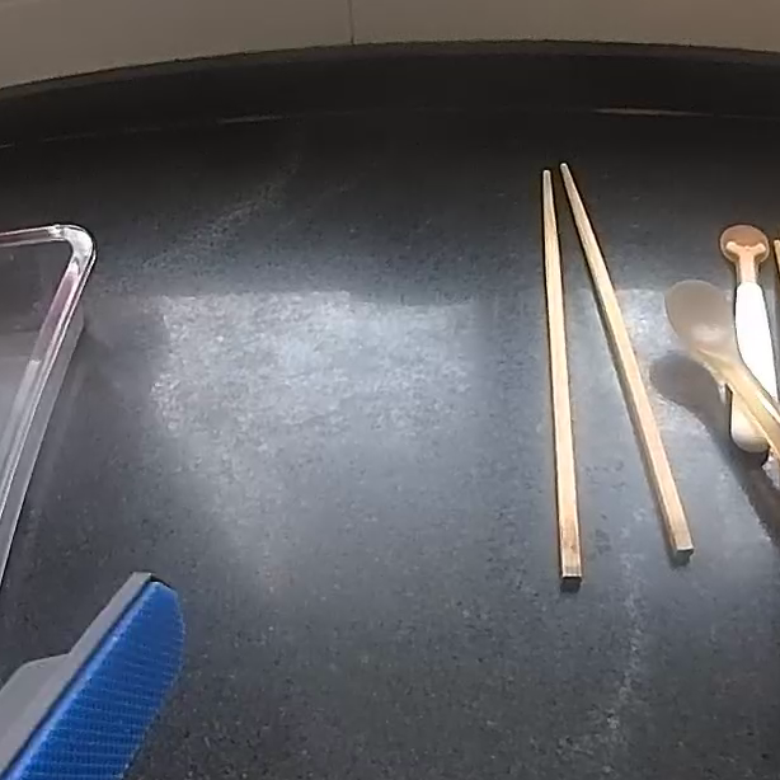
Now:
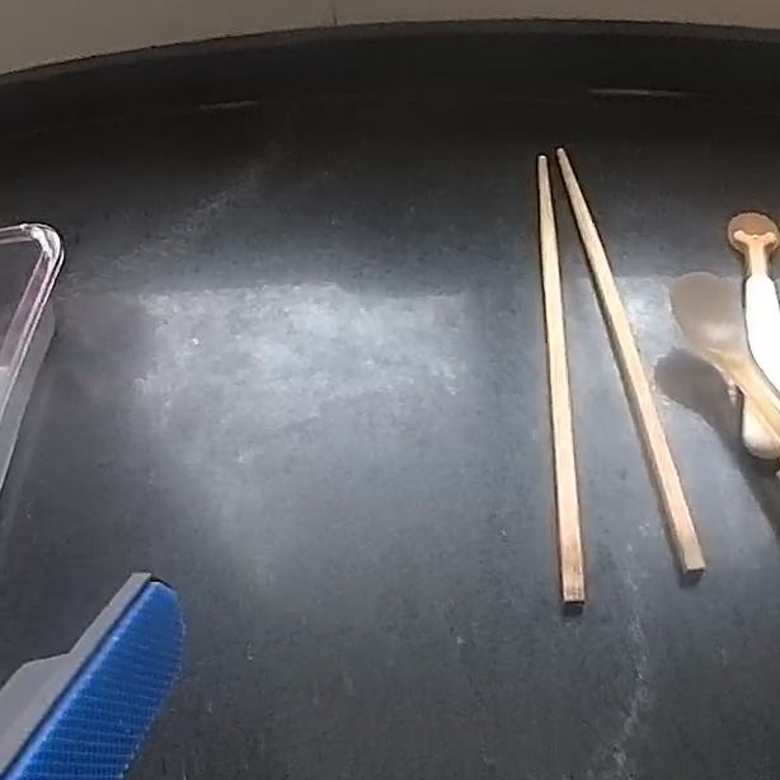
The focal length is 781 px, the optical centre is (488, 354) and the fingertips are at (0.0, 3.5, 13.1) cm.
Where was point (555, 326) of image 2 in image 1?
[557, 329]
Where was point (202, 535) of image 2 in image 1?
[225, 522]
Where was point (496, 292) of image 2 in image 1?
[504, 298]
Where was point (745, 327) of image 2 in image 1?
[735, 331]
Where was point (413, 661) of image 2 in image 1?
[423, 638]
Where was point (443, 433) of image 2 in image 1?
[456, 434]
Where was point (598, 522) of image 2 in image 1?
[596, 509]
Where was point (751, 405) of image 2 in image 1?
[739, 403]
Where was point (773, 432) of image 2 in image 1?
[759, 427]
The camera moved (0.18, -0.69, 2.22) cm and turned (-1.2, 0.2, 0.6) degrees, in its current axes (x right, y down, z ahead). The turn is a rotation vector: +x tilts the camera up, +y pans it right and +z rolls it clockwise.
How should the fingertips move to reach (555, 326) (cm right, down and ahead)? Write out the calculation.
In image 1: (557, 329)
Lens distortion: small
With the camera's turn undone = (557, 329) rotated by (1.2, -0.2, -0.6) degrees = (554, 312)
Shift in y = 312 - 326 = -14 px
Pixels from centre = 312 - 354 = -42 px
Depth = (focal length * move down - pixels from centre * move ahead) / shift = (781 * (-0.69) - (-42) * 2.22) / (-14) = (-538.89 - (-93.24)) / (-14) = -445.65 / (-14) = 31.8 cm
Right of the camera = (x - centre x) * depth / focal length = (555 - 488) * 31.8 / 781 = 2.7 cm
Down from the camera = (y - centre y) * depth / focal length = (326 - 354) * 31.8 / 781 = -1.1 cm
Offset = (right, down, depth) - fingertips = (2.7, -1.1, 31.8) - (0.0, 3.5, 13.1) = (2.7, -4.6, 18.7) cm
Between the fingers? no
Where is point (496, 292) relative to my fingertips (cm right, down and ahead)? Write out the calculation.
In image 1: (504, 298)
Lens distortion: small
With the camera's turn undone = (504, 298) rotated by (1.2, -0.2, -0.6) degrees = (501, 281)
Shift in y = 281 - 292 = -11 px
Pixels from centre = 281 - 354 = -73 px
Depth = (focal length * move down - pixels from centre * move ahead) / shift = (781 * (-0.69) - (-73) * 2.22) / (-11) = (-538.89 - (-162.06)) / (-11) = -376.83 / (-11) = 34.3 cm
Right of the camera = (x - centre x) * depth / focal length = (496 - 488) * 34.3 / 781 = 0.4 cm
Down from the camera = (y - centre y) * depth / focal length = (292 - 354) * 34.3 / 781 = -2.7 cm
Offset = (right, down, depth) - fingertips = (0.4, -2.7, 34.3) - (0.0, 3.5, 13.1) = (0.4, -6.2, 21.2) cm
Between the fingers? no
